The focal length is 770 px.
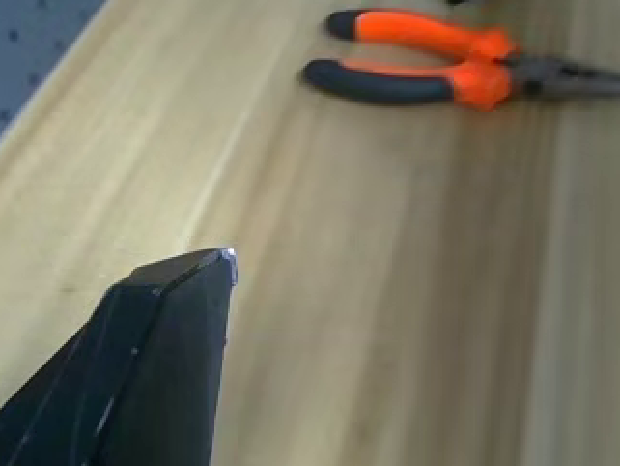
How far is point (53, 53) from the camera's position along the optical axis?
36.4 centimetres

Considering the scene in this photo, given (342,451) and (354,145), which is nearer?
(342,451)

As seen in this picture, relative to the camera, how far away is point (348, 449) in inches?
9.74

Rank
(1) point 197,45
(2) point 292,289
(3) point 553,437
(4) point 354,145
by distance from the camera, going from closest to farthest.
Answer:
(3) point 553,437
(2) point 292,289
(4) point 354,145
(1) point 197,45

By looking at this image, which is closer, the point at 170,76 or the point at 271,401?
the point at 271,401

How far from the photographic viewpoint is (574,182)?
30.7 cm

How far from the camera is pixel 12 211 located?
317 millimetres

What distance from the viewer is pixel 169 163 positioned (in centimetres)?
32.8

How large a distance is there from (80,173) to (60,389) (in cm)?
26.9

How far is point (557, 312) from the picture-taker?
0.271 metres

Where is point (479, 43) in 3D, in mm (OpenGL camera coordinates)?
(78, 87, -343)

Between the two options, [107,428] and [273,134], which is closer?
[107,428]

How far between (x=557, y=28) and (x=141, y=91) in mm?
202

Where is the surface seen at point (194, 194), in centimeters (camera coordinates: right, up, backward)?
(-4.6, 1.6, -31.7)

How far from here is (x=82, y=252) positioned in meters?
0.303

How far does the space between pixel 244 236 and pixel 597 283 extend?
136 mm

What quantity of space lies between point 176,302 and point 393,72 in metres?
0.270

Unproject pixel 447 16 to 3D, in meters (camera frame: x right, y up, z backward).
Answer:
(0.069, 0.109, -0.376)

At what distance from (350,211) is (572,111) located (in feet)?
0.374

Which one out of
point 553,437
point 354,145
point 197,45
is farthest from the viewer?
point 197,45

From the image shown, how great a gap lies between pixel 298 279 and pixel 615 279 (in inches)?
4.68

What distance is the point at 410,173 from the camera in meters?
0.316

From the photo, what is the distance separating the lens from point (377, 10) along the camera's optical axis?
0.366 meters
